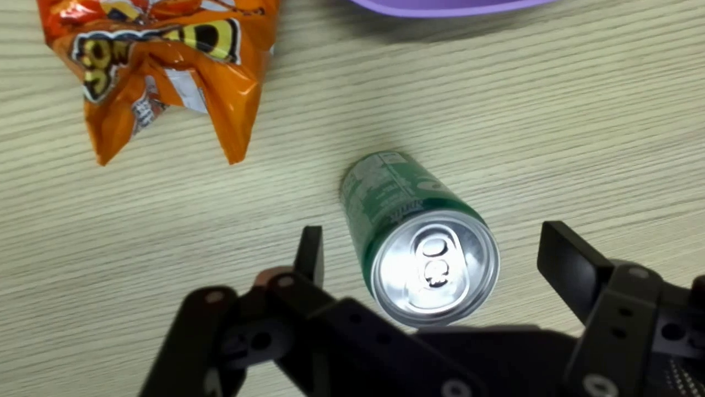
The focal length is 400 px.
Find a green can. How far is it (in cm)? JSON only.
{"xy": [391, 199], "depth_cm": 17.2}
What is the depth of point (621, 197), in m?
0.290
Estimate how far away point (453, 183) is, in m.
0.266
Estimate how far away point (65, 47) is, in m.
0.148
